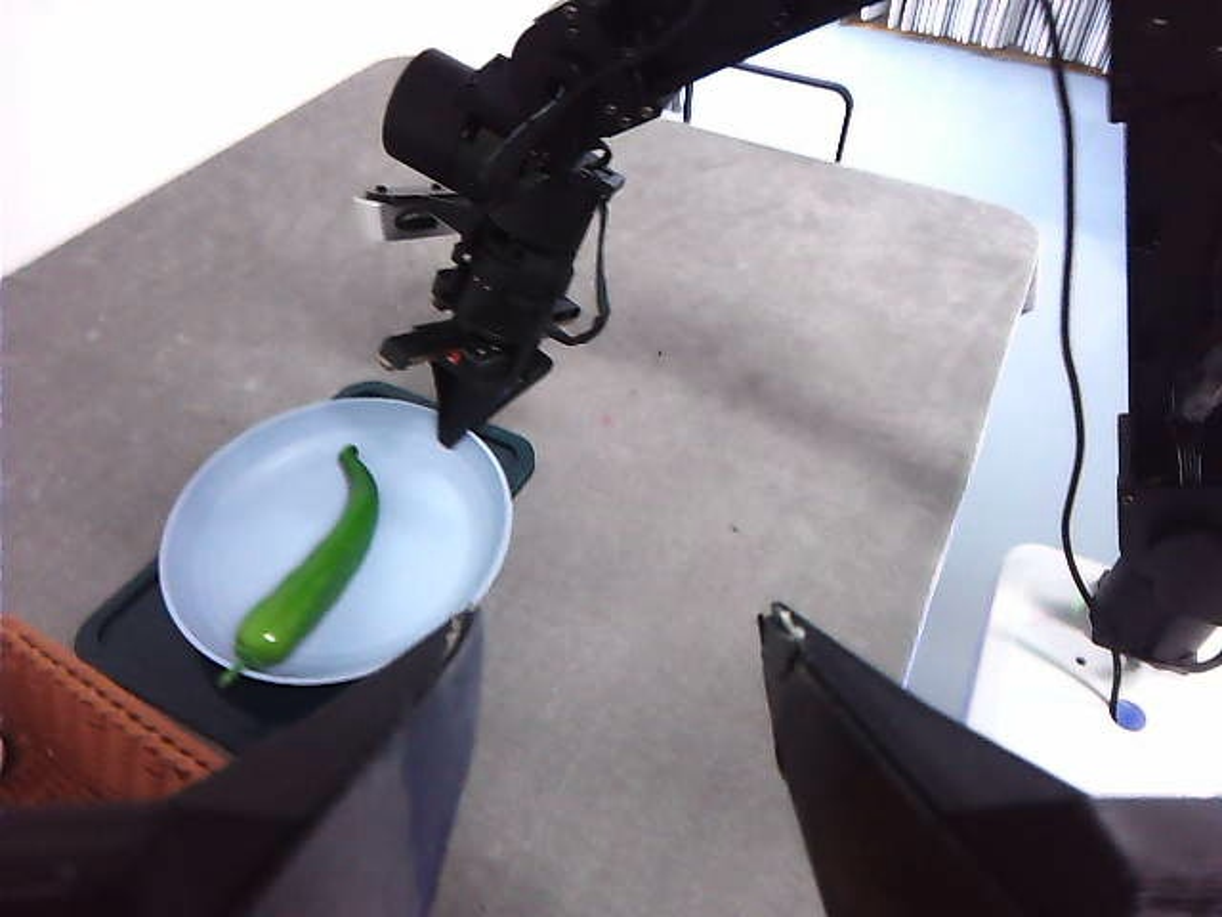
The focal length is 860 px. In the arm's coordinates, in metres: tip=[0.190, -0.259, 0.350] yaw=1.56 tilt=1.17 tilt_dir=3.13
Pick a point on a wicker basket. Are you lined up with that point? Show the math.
Wicker basket: at (83, 744)
Where the gripper would land if lowered vertically: below the image
Error right in the image ≈ -0.269 m
Error up in the image ≈ 0.147 m
Image right, in the arm's axes = (cos(yaw), sin(yaw)) = (cos(1.56), sin(1.56)) = (0.011, 1.000)
Image up, in the arm's axes = (-sin(yaw), cos(yaw)) = (-1.000, 0.011)
Move = error right × image right + error up × image up = -0.269 × (0.011, 1.000) + 0.147 × (-1.000, 0.011) = (-0.150, -0.267) m
Goal = tip + move = (0.190, -0.259) + (-0.150, -0.267) = (0.040, -0.526) m
Length of the move = √((-0.150)² + (-0.267)²) = 0.306 m
Lined up (within 0.02 m)? 0.306 ≥ 0.02, so no
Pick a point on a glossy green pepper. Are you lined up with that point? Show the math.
Glossy green pepper: at (294, 606)
Where the gripper would land if lowered vertically: below the image
Error right in the image ≈ -0.189 m
Error up in the image ≈ 0.233 m
Image right, in the arm's axes = (cos(yaw), sin(yaw)) = (cos(1.56), sin(1.56)) = (0.011, 1.000)
Image up, in the arm's axes = (-sin(yaw), cos(yaw)) = (-1.000, 0.011)
Move = error right × image right + error up × image up = -0.189 × (0.011, 1.000) + 0.233 × (-1.000, 0.011) = (-0.235, -0.186) m
Goal = tip + move = (0.190, -0.259) + (-0.235, -0.186) = (-0.045, -0.445) m
Length of the move = √((-0.235)² + (-0.186)²) = 0.300 m
Lined up (within 0.02 m)? 0.300 ≥ 0.02, so no
